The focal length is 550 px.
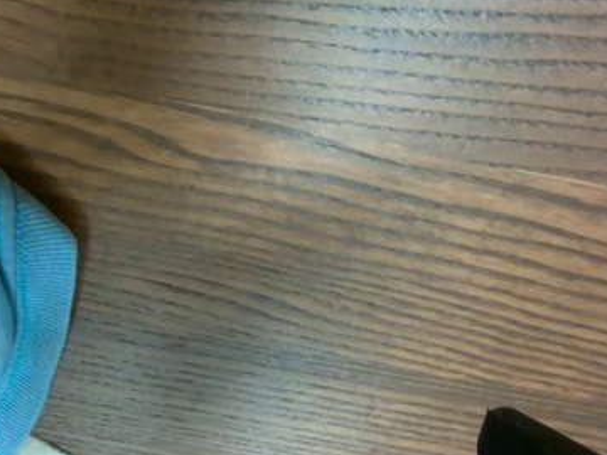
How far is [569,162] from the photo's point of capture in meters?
0.181

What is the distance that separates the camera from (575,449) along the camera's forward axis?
81 millimetres

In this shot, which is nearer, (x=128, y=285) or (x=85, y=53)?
(x=85, y=53)

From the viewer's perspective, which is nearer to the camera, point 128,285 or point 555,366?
point 128,285

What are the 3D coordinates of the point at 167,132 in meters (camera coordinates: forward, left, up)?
(0.161, 0.041, 0.029)

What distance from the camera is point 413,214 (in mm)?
179

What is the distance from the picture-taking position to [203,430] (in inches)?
7.55

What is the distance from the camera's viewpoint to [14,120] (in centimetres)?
15.4

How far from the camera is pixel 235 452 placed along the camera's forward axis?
0.642 ft

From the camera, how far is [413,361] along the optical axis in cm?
19.4

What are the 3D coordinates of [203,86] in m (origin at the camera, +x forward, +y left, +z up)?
(0.159, 0.030, 0.041)

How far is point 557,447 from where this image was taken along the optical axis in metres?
0.082

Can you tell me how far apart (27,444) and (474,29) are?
7.91 inches

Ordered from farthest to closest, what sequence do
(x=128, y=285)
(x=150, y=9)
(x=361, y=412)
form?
(x=361, y=412) > (x=128, y=285) > (x=150, y=9)

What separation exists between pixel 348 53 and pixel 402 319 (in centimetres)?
8.7

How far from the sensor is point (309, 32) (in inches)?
6.28

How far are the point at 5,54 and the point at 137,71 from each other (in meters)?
0.039

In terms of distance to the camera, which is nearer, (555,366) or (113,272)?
(113,272)

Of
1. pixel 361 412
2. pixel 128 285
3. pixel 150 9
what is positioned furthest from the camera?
pixel 361 412

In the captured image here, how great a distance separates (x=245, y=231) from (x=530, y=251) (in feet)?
0.301

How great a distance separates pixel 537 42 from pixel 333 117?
0.202ft

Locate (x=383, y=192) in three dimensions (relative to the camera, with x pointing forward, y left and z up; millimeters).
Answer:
(176, -24, 11)

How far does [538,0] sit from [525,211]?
0.202ft
